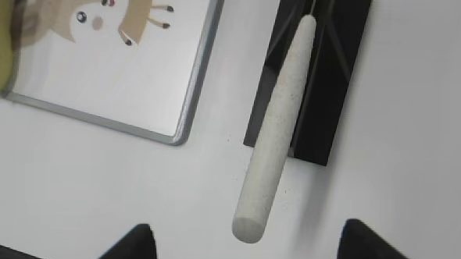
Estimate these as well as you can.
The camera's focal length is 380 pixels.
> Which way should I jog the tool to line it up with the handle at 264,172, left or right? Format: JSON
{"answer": "right"}
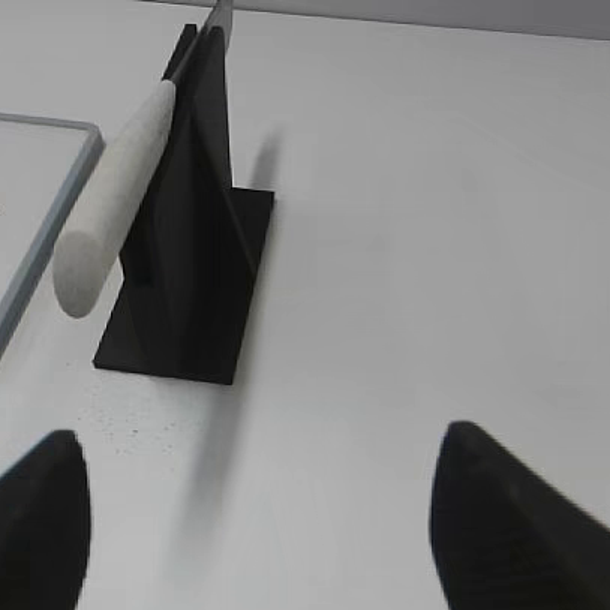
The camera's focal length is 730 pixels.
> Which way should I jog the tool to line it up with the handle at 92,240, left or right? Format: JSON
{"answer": "left"}
